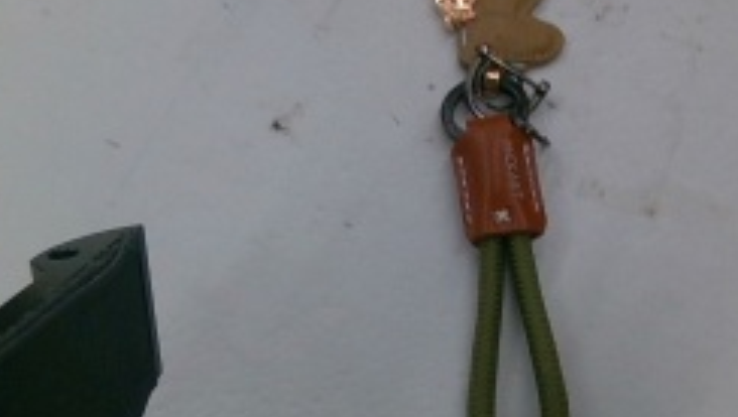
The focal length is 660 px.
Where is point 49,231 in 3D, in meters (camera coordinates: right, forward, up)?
(-0.102, 0.215, -0.007)

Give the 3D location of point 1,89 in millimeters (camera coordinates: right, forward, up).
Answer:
(-134, 246, 44)

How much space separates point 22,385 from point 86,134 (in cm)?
18.4

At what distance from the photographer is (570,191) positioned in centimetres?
19.5

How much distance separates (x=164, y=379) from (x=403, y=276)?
2.90 inches

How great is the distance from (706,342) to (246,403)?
0.125 m

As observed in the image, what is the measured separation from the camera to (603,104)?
0.207m

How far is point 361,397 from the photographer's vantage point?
17.7cm

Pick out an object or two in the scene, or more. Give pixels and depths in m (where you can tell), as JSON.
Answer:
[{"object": "orange-brown leather band", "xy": [497, 176]}, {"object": "white table cover", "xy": [65, 37], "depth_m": 0.253}, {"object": "dark metal ring", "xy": [485, 95]}]

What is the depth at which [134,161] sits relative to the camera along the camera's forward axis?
0.731 feet

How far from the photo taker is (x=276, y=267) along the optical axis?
0.649 ft

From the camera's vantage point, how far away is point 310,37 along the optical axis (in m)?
0.236

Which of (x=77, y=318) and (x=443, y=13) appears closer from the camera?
(x=77, y=318)

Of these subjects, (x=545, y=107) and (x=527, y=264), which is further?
(x=545, y=107)

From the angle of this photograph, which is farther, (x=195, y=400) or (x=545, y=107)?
(x=545, y=107)

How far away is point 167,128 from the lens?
0.745ft

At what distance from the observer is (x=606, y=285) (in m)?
0.180

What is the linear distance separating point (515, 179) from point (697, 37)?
88mm
